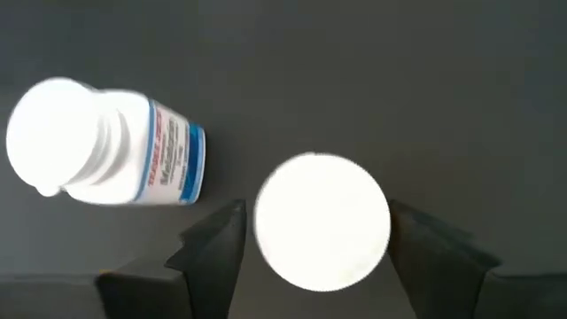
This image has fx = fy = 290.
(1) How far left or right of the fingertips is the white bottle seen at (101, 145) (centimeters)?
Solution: Left 7.7cm.
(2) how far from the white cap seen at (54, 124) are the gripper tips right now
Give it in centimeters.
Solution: 9.8cm.
